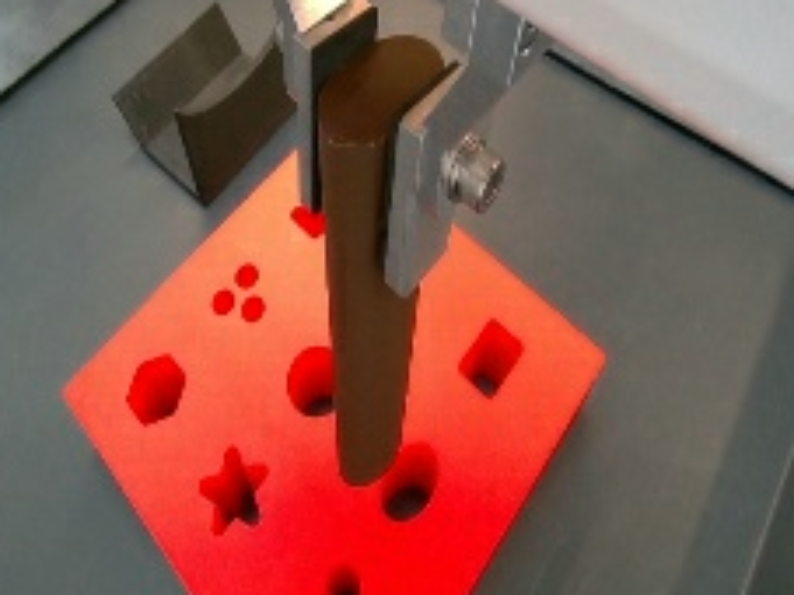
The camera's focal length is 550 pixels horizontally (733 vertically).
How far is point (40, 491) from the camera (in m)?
0.353
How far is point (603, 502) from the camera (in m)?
0.328
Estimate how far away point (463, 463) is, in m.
0.292
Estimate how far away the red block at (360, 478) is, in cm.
29.3
